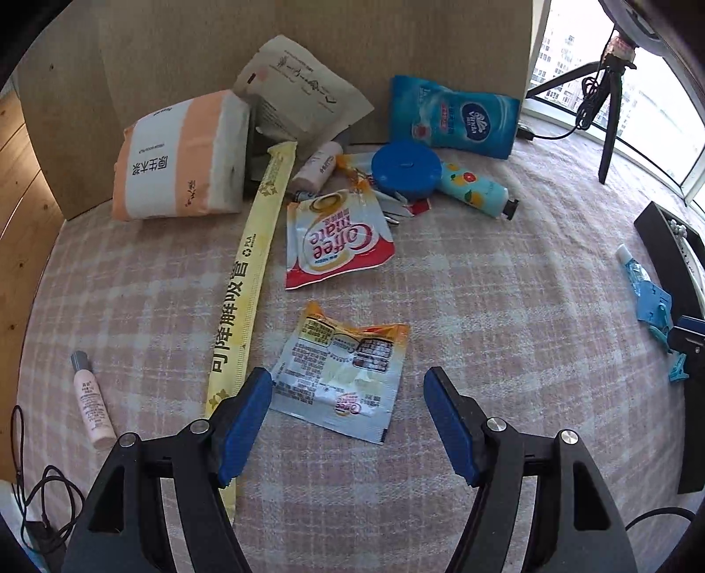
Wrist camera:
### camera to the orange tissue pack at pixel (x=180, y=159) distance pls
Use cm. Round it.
13 cm.

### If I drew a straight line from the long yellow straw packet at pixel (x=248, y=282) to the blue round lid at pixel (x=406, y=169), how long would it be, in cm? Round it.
12 cm.

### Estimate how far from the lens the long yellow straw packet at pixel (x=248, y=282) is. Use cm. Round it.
13 cm.

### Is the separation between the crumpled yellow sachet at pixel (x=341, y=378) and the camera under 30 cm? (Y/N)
Y.

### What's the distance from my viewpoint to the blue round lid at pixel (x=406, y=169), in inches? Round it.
6 in.

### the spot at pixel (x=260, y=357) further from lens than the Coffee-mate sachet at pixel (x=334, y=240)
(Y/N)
N.

